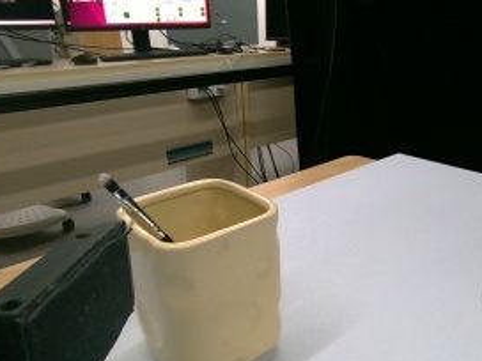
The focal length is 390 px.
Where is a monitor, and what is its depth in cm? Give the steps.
Pixel: (96, 16)
Edges: (64, 25), (209, 25)
Size in the image = 209 - 64 = 145 px
Actual size ≈ 59.9 cm
Distance from the camera = focal length · actual size / size in the image = 390 · 59.9 / 145 = 161.1 cm
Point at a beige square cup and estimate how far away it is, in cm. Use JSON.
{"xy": [206, 278], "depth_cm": 20.9}
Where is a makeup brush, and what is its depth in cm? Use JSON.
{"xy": [123, 199], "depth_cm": 23.4}
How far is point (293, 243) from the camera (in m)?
0.41
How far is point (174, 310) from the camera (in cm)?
21.0
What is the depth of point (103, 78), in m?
1.27
